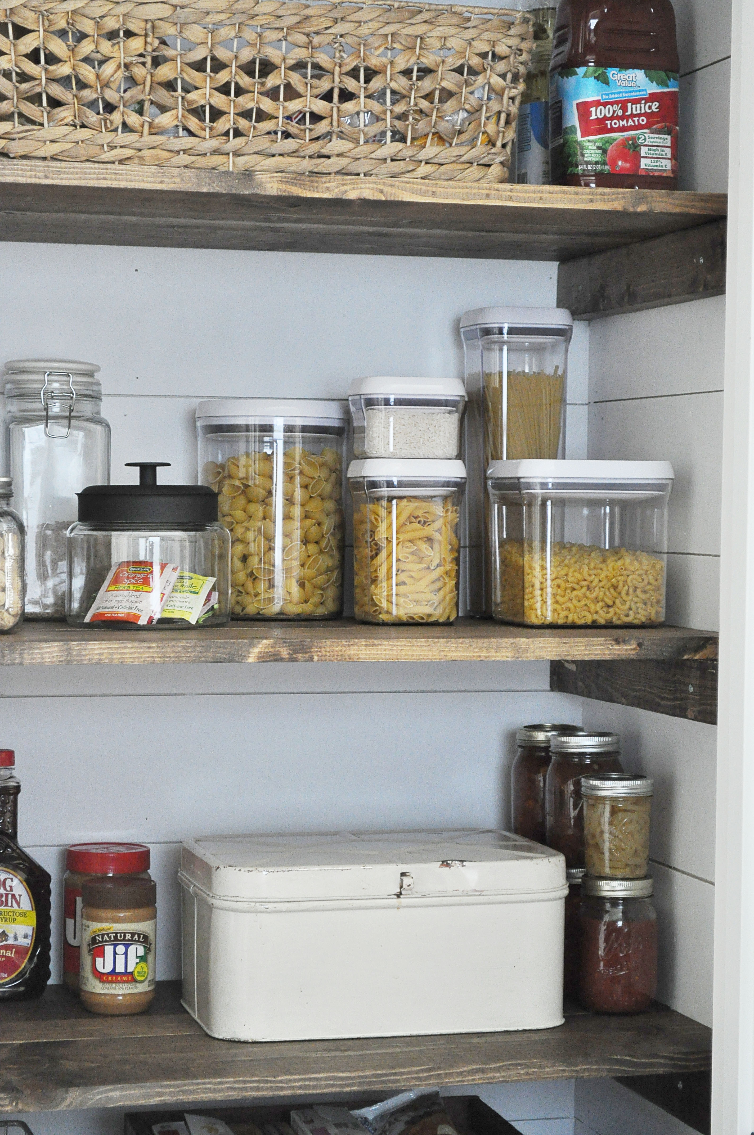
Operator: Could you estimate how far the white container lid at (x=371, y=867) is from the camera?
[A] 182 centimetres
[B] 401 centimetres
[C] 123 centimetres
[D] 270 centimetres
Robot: A
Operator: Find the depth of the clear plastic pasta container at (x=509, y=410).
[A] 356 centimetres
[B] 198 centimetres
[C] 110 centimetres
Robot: B
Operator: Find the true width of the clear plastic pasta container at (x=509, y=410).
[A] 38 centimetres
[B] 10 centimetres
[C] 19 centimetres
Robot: B
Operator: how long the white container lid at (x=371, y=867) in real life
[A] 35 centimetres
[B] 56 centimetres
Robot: A
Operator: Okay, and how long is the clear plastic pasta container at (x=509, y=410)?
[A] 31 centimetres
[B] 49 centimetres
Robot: A
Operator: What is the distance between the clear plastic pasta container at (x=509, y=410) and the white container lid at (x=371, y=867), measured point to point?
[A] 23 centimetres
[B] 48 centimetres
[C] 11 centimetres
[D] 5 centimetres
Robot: B
